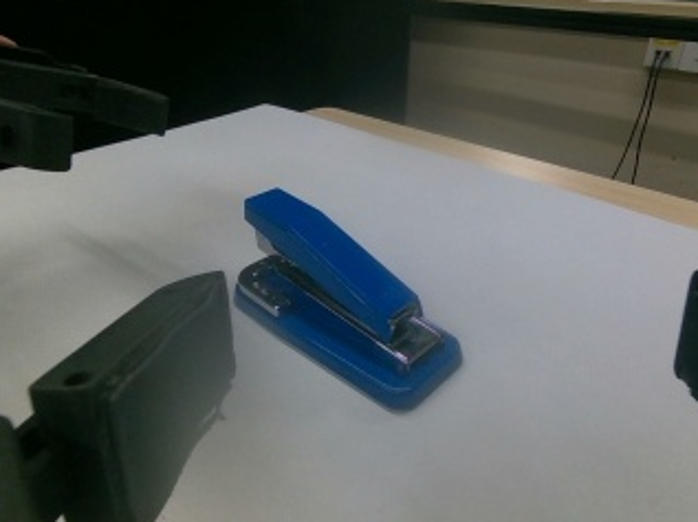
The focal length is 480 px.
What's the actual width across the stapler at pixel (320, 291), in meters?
0.06 m
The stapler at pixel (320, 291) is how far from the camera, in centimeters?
24 cm
